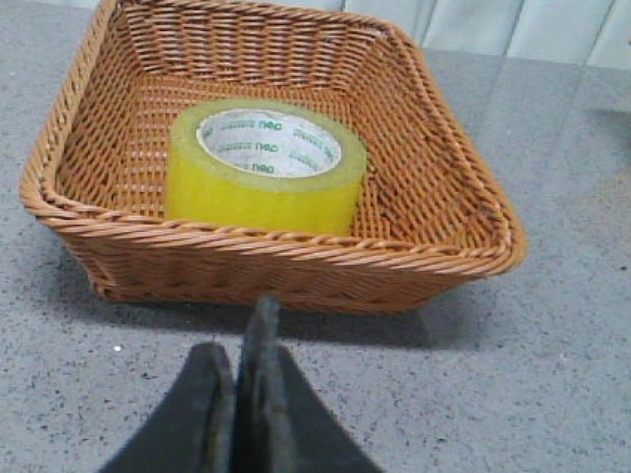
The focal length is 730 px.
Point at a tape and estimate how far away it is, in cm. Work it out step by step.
Pixel: (302, 180)
Opposite edges: (168, 155), (364, 173)
Span in the image = sqrt((364 - 168)^2 + (173 - 155)^2) = 197 px
Physical span: about 10.4 cm
Depth = focal length * physical span / span in the image = 730 * 10.4 / 197 = 38.5 cm
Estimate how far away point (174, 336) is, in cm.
35.9
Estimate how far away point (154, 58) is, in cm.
59.5
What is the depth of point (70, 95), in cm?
41.7
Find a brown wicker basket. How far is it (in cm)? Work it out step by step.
Pixel: (435, 226)
Opposite edges: (38, 141), (484, 164)
Span in the image = sqrt((484 - 38)^2 + (164 - 141)^2) = 447 px
Physical span: about 24.2 cm
Depth = focal length * physical span / span in the image = 730 * 24.2 / 447 = 39.5 cm
